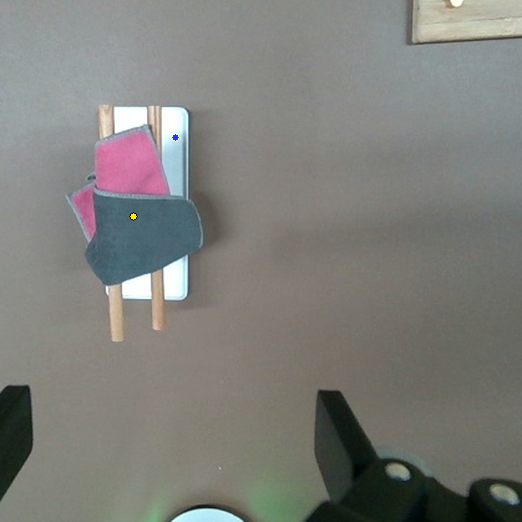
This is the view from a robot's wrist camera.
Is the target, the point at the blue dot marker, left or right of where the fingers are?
Left

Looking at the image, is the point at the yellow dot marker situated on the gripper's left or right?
Left

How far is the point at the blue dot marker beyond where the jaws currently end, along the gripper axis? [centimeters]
Around 42.6 cm

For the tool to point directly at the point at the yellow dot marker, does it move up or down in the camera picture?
Up

